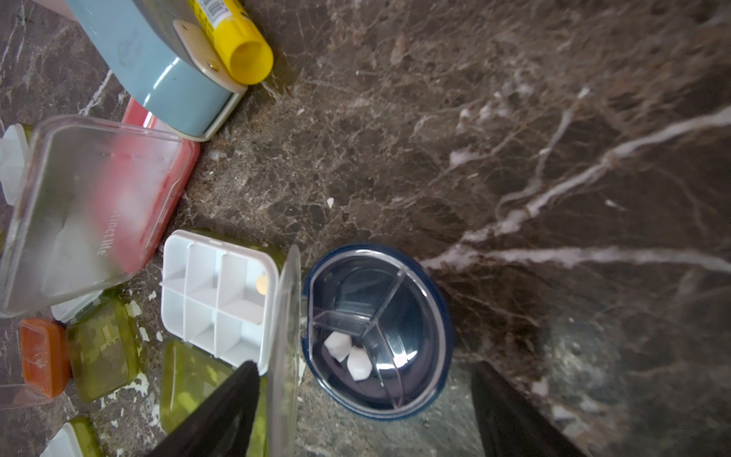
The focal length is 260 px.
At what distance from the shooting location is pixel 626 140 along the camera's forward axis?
0.090 m

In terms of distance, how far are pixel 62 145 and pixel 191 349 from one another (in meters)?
0.140

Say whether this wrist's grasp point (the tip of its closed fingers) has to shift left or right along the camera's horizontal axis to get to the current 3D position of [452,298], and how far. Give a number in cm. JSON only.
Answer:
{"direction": "right", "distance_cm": 4.0}

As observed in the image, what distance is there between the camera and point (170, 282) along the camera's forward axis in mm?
169

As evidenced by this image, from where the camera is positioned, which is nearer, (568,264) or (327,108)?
(568,264)

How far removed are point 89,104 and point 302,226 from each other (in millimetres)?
251

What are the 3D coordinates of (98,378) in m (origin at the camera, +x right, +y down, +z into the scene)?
(-0.246, 0.129, 0.237)

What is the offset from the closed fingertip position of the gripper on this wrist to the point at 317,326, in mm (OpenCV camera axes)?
(-23, -6, 31)

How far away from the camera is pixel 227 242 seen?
0.152 metres

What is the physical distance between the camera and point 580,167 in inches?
3.77

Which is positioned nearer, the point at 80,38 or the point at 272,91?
the point at 272,91

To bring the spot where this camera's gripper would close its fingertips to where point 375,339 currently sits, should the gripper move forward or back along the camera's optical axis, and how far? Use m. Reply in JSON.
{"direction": "forward", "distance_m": 0.018}

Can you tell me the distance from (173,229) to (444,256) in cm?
19.3

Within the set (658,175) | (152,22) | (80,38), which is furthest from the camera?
(80,38)

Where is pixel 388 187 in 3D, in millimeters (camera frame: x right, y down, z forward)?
(13, -19, 125)

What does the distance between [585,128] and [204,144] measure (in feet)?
0.676

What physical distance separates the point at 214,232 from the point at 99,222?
5.5 cm

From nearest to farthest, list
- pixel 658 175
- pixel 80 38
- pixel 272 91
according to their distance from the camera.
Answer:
pixel 658 175
pixel 272 91
pixel 80 38

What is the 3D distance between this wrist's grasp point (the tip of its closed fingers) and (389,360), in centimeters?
1.9

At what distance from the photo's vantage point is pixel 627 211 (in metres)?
0.091

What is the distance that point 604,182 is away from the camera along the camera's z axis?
0.306 feet

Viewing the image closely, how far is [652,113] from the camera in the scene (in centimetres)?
8.7

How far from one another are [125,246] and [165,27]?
0.396 ft

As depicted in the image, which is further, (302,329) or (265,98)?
(265,98)

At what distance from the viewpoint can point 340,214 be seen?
0.445 ft

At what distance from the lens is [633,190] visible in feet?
0.296

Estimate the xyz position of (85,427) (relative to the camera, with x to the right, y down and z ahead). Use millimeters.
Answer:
(-272, 182, 251)
